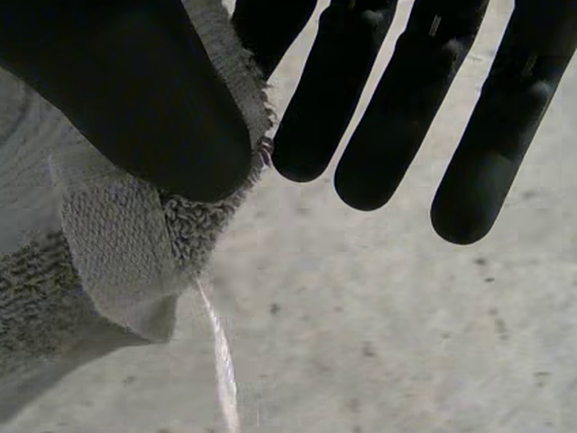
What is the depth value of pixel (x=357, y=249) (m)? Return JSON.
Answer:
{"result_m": 0.587}
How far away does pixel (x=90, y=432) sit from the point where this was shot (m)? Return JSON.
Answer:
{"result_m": 0.458}
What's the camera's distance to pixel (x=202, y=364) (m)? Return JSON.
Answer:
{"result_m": 0.503}
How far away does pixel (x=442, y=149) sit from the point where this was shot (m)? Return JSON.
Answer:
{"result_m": 0.663}
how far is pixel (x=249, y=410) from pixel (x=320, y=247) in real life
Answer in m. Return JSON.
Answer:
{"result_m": 0.181}
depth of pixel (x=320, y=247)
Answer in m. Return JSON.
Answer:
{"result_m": 0.575}
